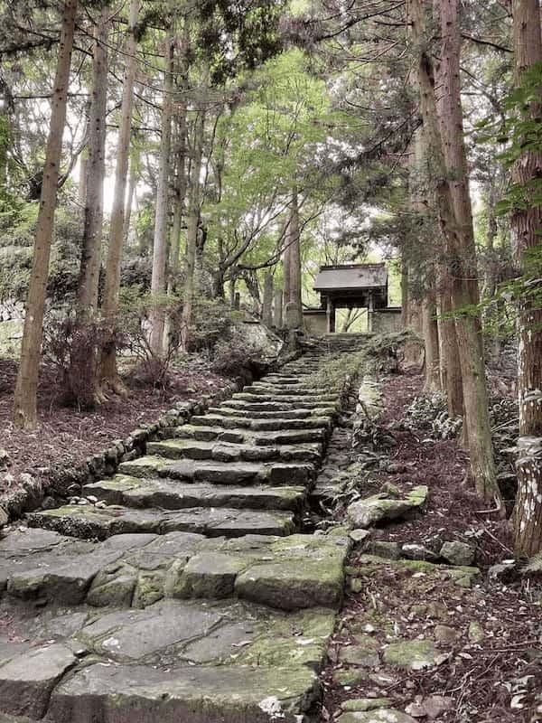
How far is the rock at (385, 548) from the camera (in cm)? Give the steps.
Endpoints: (367, 547), (400, 551)
Physical span ≈ 23.5 cm
Span in pixels = √((400 - 367)² + (551 - 547)²) = 33 px
Focal length ≈ 510 px
Depth = focal length · physical span / span in pixels = 510 · 23.5 / 33 = 363.2 cm
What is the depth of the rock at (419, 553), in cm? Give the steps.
Endpoints: (400, 551), (438, 556)
Physical span ≈ 26.5 cm
Span in pixels = √((438 - 400)² + (556 - 551)²) = 38 px
Depth = focal length · physical span / span in pixels = 510 · 26.5 / 38 = 355.7 cm
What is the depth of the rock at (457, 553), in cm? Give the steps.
Endpoints: (438, 554), (475, 554)
Physical span ≈ 25.2 cm
Span in pixels = 475 - 438 = 37 px
Depth = focal length · physical span / span in pixels = 510 · 25.2 / 37 = 347.4 cm
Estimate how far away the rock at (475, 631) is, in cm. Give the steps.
Endpoints: (475, 621), (475, 643)
Physical span ≈ 11.0 cm
Span in pixels = 643 - 621 = 22 px
Depth = focal length · physical span / span in pixels = 510 · 11.0 / 22 = 255.0 cm
